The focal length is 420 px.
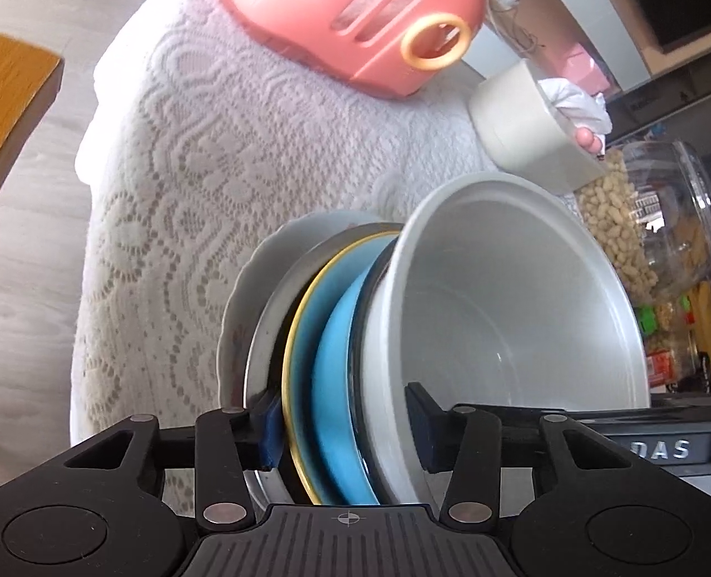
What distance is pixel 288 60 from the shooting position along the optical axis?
295 millimetres

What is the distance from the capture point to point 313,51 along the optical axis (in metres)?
0.279

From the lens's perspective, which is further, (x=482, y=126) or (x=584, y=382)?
(x=482, y=126)

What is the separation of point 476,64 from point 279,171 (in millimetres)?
1785

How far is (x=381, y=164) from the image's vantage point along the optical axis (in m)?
0.321

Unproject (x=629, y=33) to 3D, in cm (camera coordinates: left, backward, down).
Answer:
(-128.3, -135.0, -118.8)

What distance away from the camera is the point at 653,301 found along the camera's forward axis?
0.569m

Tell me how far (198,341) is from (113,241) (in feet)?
0.215

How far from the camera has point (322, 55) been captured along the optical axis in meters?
0.283

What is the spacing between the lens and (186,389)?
0.180m

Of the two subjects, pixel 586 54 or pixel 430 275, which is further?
pixel 586 54

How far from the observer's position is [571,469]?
68 millimetres

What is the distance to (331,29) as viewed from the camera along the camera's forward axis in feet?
0.850

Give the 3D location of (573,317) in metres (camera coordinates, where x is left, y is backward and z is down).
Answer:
(-0.098, -0.168, 0.013)

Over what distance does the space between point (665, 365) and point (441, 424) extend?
33.41 inches

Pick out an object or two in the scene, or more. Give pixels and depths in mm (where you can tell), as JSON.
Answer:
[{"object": "pink toy", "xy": [361, 2], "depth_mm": 240}, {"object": "gold-rimmed plate", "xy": [299, 347]}, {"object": "dark-rimmed metal plate", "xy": [259, 347]}, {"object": "big white bowl", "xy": [502, 303], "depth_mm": 184}, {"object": "blue plate", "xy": [339, 380]}, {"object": "scalloped white plate", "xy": [256, 270]}]

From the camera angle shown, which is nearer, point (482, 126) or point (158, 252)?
point (158, 252)

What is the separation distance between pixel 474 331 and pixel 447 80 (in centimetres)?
40.2
